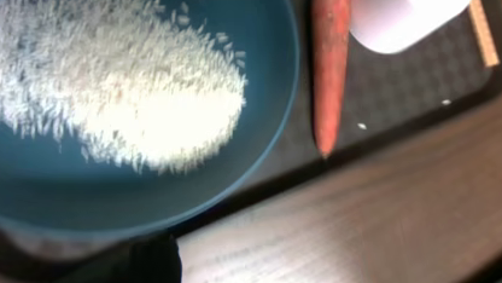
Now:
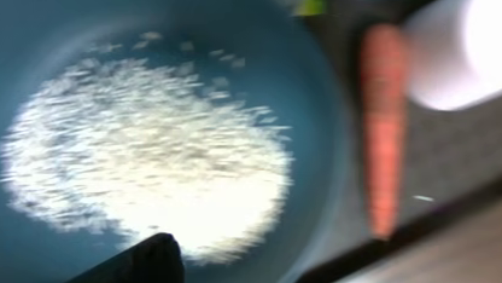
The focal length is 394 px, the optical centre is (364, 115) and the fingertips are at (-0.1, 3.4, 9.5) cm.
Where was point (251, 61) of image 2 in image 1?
out of view
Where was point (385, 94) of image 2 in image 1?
[333, 29]
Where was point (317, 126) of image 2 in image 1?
[273, 48]
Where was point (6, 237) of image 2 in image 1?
out of view
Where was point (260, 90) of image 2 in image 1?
[220, 17]
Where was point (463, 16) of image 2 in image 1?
out of view
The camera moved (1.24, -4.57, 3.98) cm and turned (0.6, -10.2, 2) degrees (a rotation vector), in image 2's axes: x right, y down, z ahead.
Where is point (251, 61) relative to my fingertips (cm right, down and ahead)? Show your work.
Match in image 1: out of view, so can't triangulate
Depth ≈ 23.0 cm
Right of the camera = (x - centre x) · depth / focal length = (251 - 364) · 23.0 / 394 = -6.6 cm
Down from the camera = (y - centre y) · depth / focal length = (61 - 115) · 23.0 / 394 = -3.2 cm
Offset = (right, down, depth) - fingertips = (-6.6, -3.2, 23.0) - (-0.1, 3.4, 9.5) = (-6.5, -6.6, 13.5) cm
Is that point where the fingertips would close? no
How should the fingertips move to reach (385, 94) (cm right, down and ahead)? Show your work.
Match in image 1: (333, 29)
Lens distortion: small
Without the rotation = (333, 29) rotated by (-0.6, 10.2, -2) degrees = (400, 33)
Parallax in y = 33 - 94 = -61 px
Pixels from centre = 33 - 115 = -82 px
Depth = (focal length · move down - pixels from centre · move ahead) / parallax = (394 · (-4.57) - (-82) · 3.98) / (-61) = (-1800.58 - (-326.36)) / (-61) = -1474.22 / (-61) = 24.2 cm
Right of the camera = (x - centre x) · depth / focal length = (385 - 364) · 24.2 / 394 = 1.3 cm
Down from the camera = (y - centre y) · depth / focal length = (94 - 115) · 24.2 / 394 = -1.3 cm
Offset = (right, down, depth) - fingertips = (1.3, -1.3, 24.2) - (-0.1, 3.4, 9.5) = (1.4, -4.7, 14.7) cm
Is that point where the fingertips would close? no
